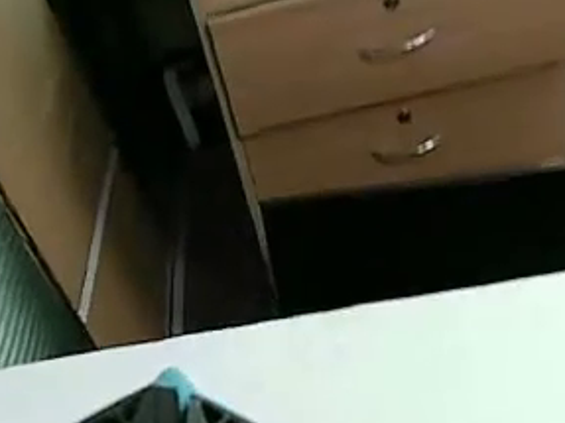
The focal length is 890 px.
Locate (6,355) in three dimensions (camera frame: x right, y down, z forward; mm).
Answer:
(-394, 205, 1243)

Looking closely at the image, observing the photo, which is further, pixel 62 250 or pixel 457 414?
pixel 62 250

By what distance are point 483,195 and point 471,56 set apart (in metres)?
0.362

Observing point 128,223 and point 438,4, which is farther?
point 128,223

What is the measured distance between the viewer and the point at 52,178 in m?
1.470

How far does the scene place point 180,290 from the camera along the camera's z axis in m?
1.841

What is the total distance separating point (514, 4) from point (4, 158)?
805mm

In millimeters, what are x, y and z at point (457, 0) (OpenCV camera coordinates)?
(267, -322, 1409)

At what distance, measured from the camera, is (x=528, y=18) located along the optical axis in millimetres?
1420

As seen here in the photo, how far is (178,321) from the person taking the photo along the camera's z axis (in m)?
1.765

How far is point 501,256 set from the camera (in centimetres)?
123.3

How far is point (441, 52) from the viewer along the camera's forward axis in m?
1.456

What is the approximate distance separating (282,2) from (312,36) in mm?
77

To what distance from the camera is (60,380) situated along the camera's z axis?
61.0cm

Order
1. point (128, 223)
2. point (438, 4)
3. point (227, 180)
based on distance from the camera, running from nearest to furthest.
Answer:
point (438, 4) → point (128, 223) → point (227, 180)

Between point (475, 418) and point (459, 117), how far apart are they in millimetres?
1071

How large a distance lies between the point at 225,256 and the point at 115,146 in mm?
330

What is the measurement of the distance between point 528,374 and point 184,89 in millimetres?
1709

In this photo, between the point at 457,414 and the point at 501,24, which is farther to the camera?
the point at 501,24

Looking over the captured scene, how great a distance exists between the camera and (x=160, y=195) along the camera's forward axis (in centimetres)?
205.7

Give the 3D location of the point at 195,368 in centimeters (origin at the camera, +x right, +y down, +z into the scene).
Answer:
(-5.9, 10.7, 59.6)

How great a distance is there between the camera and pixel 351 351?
1.908ft

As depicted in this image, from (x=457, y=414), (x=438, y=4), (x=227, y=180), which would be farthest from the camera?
(x=227, y=180)
